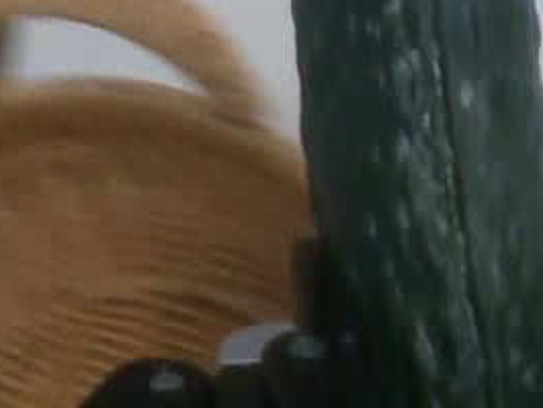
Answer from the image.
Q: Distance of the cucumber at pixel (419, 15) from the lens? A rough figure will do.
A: 15 cm.
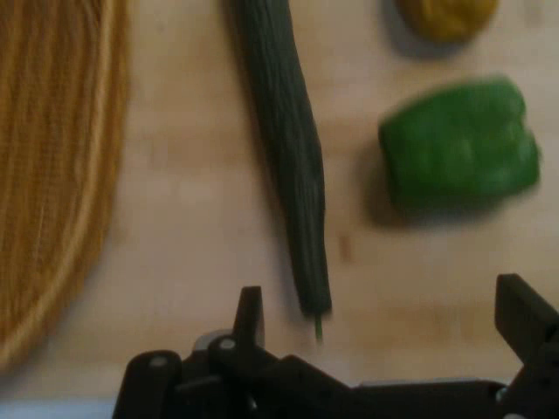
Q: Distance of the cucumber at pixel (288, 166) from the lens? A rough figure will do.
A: 32 cm.
